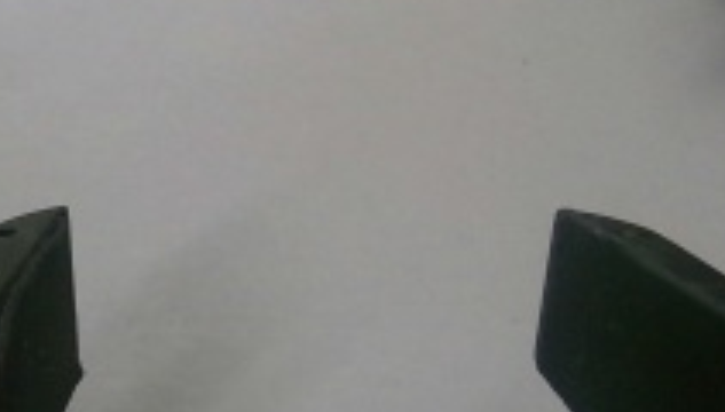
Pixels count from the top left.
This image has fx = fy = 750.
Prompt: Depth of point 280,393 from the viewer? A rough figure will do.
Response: 16 centimeters

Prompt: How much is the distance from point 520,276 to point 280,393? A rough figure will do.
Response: 8 centimeters

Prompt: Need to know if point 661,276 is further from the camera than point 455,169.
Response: Nope

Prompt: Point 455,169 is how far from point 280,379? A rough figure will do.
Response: 9 centimeters

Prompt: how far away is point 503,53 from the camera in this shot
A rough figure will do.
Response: 26 centimeters

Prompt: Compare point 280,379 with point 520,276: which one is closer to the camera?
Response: Point 280,379

